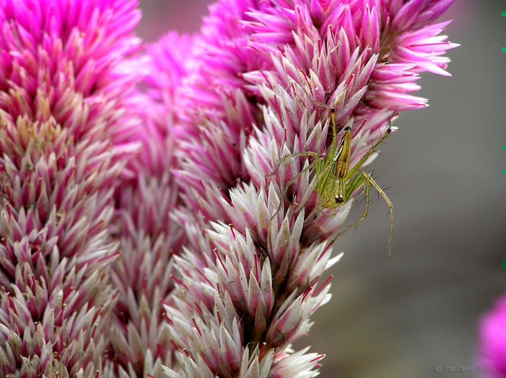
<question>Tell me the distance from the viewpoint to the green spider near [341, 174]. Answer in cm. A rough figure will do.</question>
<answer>8 cm.</answer>
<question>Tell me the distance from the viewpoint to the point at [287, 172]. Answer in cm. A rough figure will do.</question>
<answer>8 cm.</answer>
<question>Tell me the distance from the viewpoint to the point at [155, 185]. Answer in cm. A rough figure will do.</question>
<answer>11 cm.</answer>
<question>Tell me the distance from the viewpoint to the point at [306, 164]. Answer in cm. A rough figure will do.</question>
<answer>8 cm.</answer>
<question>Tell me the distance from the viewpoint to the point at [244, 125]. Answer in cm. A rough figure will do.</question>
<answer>10 cm.</answer>
